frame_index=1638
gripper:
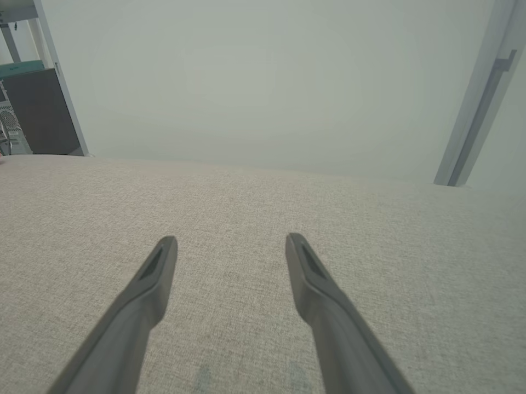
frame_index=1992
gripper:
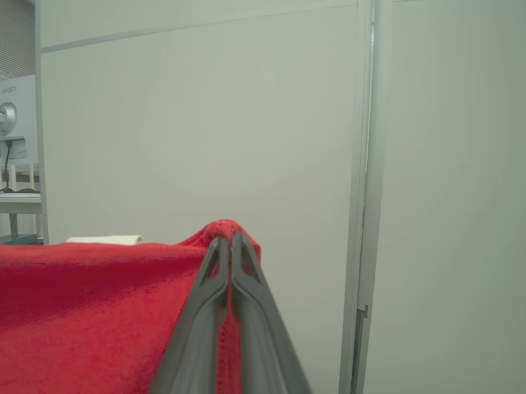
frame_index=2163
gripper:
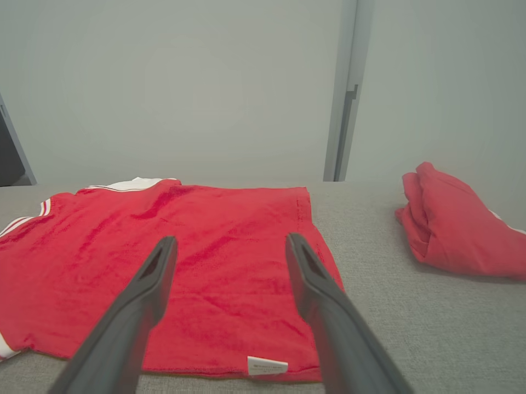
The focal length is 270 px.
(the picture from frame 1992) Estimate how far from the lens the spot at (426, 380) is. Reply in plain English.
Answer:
It's about 65.6 cm away.
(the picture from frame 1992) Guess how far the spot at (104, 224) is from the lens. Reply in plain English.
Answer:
I'd say 81.1 cm.
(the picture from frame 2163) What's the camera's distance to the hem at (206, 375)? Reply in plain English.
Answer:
18.4 cm or so.
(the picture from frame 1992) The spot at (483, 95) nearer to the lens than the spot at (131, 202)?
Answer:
yep
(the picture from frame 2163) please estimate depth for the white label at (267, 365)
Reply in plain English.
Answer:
Estimated at 18.1 cm.
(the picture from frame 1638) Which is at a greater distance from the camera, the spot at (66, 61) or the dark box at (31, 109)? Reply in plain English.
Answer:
the dark box at (31, 109)
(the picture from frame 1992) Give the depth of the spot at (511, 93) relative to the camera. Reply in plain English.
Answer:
Around 64.0 cm.
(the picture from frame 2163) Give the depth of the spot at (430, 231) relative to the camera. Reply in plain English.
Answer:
I'd estimate 29.6 cm.
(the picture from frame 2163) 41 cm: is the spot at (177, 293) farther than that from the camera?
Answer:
nope
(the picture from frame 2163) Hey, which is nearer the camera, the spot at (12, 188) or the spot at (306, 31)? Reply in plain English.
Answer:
It's the spot at (12, 188).
